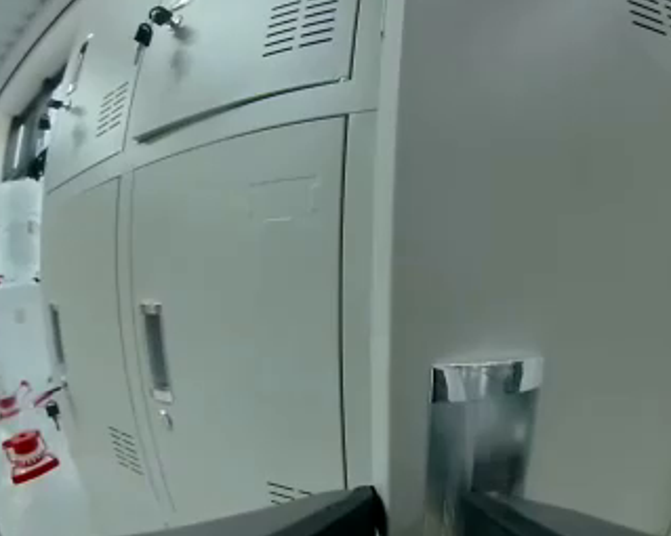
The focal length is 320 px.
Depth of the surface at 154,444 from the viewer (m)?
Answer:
Depth: 0.349 m.
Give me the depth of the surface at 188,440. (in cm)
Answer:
About 31.8 cm from the camera.
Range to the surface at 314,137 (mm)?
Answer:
About 249 mm from the camera.
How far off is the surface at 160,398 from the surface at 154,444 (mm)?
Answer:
75 mm
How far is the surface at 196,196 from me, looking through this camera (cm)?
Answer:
The depth is 30.4 cm.
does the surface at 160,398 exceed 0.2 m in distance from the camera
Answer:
Yes
